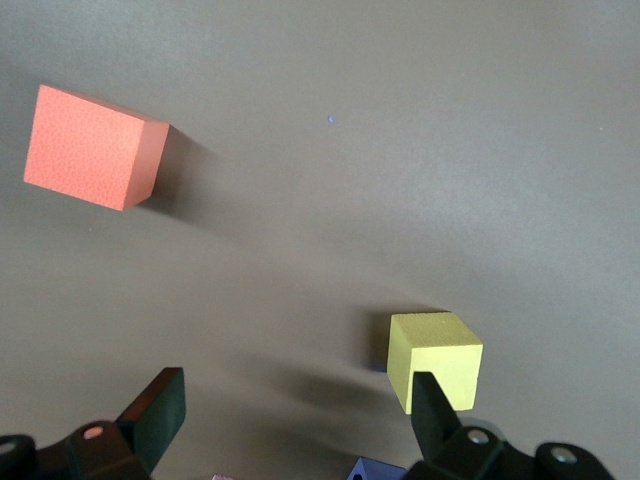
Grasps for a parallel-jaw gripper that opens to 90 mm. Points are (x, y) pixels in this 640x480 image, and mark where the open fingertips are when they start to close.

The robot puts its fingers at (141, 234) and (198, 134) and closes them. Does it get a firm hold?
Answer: No

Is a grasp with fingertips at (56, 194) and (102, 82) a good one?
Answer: Yes

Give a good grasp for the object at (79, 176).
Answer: [[101, 78], [107, 212]]

